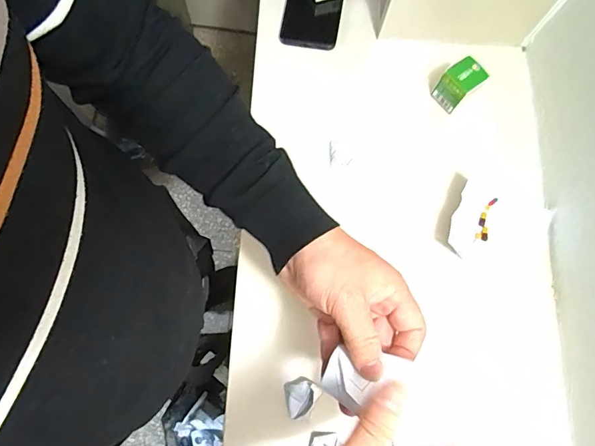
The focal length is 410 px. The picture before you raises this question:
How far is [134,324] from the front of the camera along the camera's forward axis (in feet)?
0.846

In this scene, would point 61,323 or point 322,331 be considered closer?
point 61,323

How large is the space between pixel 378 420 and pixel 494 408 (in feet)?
1.042

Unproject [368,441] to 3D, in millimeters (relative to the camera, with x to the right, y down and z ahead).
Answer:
(41, 126, 241)

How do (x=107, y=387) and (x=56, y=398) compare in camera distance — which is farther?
(x=107, y=387)

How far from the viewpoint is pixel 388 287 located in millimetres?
299

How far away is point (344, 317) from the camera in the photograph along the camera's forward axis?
281mm

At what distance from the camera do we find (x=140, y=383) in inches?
10.62

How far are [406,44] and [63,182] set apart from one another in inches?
20.39

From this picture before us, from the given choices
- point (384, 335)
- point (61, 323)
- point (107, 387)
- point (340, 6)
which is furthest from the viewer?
point (340, 6)

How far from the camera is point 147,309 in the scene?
0.876ft

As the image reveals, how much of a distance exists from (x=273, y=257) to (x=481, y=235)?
0.309 m

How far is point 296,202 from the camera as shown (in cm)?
31.4

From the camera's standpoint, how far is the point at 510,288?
50.5 centimetres

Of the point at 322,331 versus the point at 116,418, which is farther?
the point at 322,331

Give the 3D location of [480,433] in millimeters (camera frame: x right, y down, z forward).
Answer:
(209, 242, 488)

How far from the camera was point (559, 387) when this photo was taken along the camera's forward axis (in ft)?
1.590

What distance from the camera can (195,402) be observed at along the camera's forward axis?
31.02 inches

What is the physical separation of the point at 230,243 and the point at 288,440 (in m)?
0.914

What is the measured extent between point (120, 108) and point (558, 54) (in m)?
0.515

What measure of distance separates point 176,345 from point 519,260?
40.9 cm

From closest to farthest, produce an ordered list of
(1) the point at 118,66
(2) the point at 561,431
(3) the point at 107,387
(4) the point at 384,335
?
(3) the point at 107,387, (1) the point at 118,66, (4) the point at 384,335, (2) the point at 561,431

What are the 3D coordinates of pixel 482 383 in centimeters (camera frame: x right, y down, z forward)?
(21.7, 19.0, 50.1)
